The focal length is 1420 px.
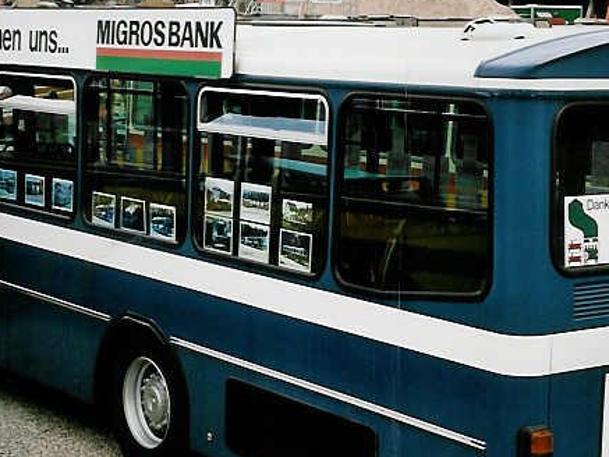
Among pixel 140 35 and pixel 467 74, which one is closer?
pixel 467 74

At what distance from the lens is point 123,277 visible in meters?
7.19

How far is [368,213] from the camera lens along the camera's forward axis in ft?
18.2

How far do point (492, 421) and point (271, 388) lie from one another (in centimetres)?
139

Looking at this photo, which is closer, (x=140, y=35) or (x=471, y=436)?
(x=471, y=436)

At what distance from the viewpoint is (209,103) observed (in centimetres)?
658

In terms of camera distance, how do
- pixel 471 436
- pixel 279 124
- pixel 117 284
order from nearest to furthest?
1. pixel 471 436
2. pixel 279 124
3. pixel 117 284

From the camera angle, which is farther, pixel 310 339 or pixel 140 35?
pixel 140 35

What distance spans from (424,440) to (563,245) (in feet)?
2.99

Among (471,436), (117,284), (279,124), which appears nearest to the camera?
(471,436)

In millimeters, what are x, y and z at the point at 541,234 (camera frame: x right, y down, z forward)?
(827, 22, 4931)

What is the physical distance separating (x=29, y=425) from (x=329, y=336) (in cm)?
308

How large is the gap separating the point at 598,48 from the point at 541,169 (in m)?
0.50

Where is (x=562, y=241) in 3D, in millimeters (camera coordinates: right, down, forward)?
(912, 47, 4995)

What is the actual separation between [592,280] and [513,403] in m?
0.55

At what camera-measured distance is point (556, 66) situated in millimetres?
4928

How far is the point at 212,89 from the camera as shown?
6.56 m

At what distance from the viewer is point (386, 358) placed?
5439 mm

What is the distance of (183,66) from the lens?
6735 millimetres

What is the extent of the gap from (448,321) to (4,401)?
4.36 metres

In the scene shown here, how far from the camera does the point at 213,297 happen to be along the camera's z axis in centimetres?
647

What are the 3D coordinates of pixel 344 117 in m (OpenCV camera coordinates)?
(0.16, -0.44, 5.68)

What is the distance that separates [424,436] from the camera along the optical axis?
5.27 metres
